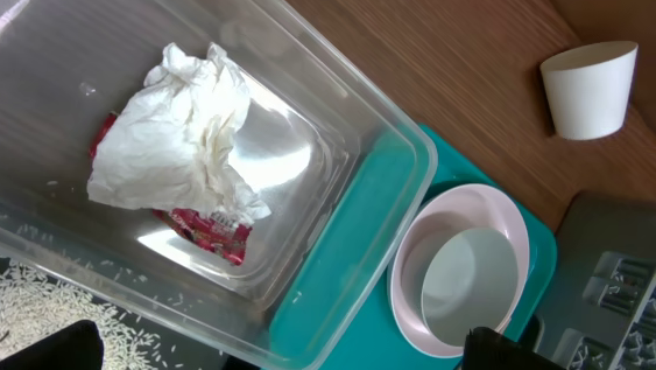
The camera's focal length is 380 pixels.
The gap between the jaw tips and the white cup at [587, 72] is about 17 inches.
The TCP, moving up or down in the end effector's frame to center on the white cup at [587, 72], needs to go 1 inch up.
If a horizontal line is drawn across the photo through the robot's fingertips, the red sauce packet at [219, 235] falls above it.
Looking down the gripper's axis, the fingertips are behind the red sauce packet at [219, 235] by 7 inches.
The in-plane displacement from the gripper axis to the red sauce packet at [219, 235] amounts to 2 inches to the left and 3 inches down.
